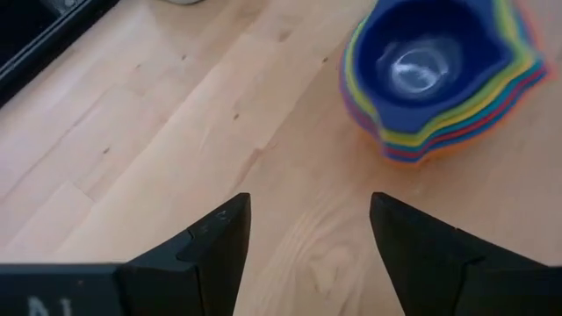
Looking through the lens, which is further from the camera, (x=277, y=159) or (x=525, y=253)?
(x=277, y=159)

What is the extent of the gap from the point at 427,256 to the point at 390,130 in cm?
6.3

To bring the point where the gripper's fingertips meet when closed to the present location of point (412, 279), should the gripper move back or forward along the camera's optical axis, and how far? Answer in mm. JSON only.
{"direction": "back", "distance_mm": 32}

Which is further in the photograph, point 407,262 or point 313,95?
point 313,95

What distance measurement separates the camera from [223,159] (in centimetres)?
20.5

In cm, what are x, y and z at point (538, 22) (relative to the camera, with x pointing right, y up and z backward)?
(18.0, 9.7, -19.9)

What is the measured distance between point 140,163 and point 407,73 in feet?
0.642

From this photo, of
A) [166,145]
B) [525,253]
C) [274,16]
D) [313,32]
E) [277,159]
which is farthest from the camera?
[274,16]

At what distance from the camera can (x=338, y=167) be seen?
0.182m

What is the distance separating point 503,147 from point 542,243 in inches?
2.17

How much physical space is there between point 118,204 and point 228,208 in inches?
6.17

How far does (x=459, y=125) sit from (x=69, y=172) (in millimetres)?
278

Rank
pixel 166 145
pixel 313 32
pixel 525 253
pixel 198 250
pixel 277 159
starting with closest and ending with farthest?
pixel 198 250 → pixel 525 253 → pixel 277 159 → pixel 166 145 → pixel 313 32

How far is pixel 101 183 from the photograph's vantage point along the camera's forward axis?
0.724ft

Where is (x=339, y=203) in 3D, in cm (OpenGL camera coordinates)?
(3.4, -2.5, -17.1)

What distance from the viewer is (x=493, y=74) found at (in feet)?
0.366

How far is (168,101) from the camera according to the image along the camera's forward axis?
0.810 ft

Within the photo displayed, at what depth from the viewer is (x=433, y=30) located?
5.08 inches

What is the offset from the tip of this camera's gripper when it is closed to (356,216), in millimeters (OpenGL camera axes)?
(32, -13, -56)

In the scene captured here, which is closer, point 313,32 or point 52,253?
point 52,253

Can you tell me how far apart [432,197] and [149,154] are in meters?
0.202

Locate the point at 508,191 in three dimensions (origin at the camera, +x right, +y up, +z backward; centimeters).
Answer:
(12.2, -1.7, -15.3)

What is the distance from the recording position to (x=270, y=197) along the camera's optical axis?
0.600 feet

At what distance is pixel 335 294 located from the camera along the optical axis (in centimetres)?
14.9

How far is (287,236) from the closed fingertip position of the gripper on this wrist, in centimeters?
6.5

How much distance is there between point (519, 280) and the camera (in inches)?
1.81

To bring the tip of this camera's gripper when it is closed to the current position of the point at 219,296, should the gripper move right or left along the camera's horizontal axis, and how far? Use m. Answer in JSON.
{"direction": "left", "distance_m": 0.027}
